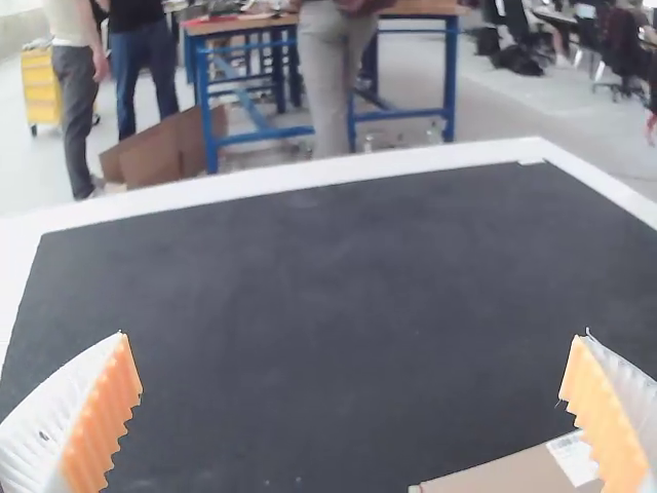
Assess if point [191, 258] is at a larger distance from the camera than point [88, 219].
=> No.
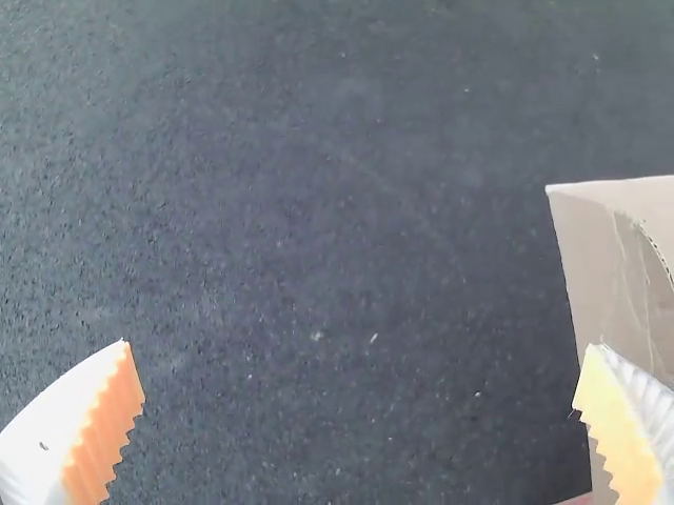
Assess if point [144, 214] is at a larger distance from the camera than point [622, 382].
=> Yes.
